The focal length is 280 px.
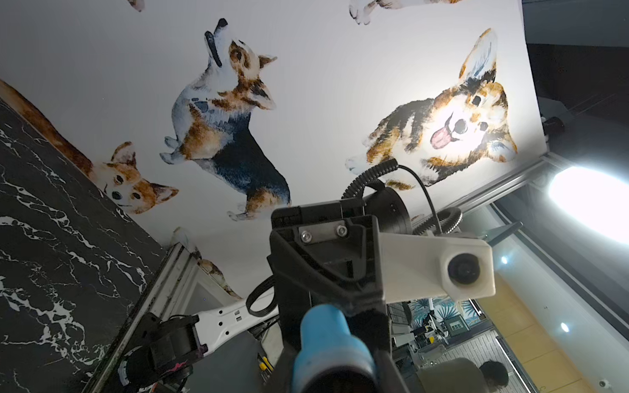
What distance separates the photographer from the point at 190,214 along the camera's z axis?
0.719m

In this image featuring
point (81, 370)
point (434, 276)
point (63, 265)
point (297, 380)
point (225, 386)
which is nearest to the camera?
point (297, 380)

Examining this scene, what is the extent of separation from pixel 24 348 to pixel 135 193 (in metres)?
0.347

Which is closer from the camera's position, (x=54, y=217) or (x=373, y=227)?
(x=373, y=227)

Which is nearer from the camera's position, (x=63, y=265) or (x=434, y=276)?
(x=434, y=276)

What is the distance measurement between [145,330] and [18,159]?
345 mm

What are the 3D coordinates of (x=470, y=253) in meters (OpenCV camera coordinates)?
(0.106, 0.036, 0.184)

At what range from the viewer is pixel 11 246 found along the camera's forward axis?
452mm

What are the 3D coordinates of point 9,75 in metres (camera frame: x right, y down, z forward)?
(-0.559, -0.208, 0.581)

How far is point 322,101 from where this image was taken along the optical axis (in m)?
0.605

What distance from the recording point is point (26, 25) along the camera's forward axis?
21.57 inches

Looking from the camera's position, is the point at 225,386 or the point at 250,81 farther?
the point at 225,386

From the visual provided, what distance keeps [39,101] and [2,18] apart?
0.130 m

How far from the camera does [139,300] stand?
0.585 m

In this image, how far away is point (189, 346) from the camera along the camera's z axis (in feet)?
1.491

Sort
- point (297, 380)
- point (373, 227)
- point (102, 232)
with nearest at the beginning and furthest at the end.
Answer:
1. point (297, 380)
2. point (373, 227)
3. point (102, 232)

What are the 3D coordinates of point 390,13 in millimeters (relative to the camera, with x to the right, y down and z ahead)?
(145, -323, 537)

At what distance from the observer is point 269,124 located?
2.053ft

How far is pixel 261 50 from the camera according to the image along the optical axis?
1.862 feet

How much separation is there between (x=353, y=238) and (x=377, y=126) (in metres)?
0.493

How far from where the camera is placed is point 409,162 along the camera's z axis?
0.657 meters

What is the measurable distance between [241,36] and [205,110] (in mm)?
156

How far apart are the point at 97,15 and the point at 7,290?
43.8cm
